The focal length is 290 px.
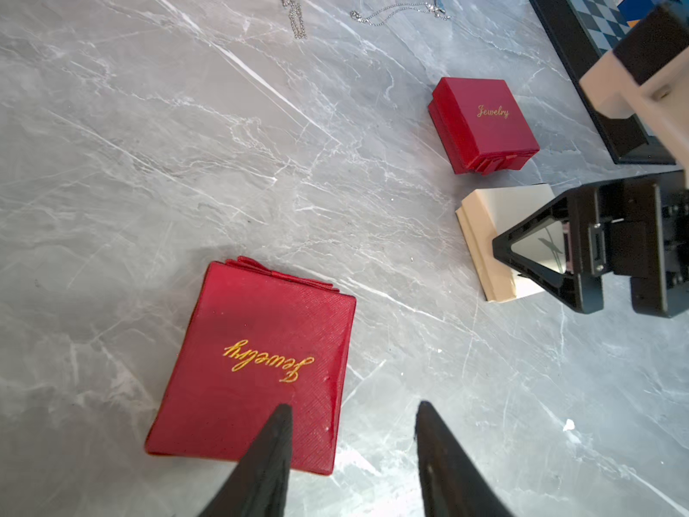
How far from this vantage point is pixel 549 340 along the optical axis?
0.25 meters

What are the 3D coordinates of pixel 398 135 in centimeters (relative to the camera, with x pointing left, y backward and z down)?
(-5.3, -27.9, -11.3)

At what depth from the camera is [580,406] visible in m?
0.24

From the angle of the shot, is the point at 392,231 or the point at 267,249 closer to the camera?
the point at 267,249

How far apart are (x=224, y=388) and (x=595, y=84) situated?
0.870 ft

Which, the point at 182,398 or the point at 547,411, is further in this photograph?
the point at 547,411

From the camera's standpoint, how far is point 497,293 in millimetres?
231

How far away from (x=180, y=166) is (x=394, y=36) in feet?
0.91

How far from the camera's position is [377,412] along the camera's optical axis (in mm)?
194

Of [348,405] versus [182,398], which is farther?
[348,405]

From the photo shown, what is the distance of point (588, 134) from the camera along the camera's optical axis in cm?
38.5

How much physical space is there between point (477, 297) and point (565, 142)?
0.27 meters

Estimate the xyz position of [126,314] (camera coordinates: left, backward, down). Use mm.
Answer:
(125, -173, 30)

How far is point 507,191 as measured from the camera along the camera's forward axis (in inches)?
9.45

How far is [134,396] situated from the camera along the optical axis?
0.16 meters

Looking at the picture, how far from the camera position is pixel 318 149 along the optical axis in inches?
9.70

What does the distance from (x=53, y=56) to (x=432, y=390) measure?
34.7 cm

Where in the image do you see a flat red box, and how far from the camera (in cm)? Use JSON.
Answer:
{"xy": [256, 357], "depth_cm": 15.3}
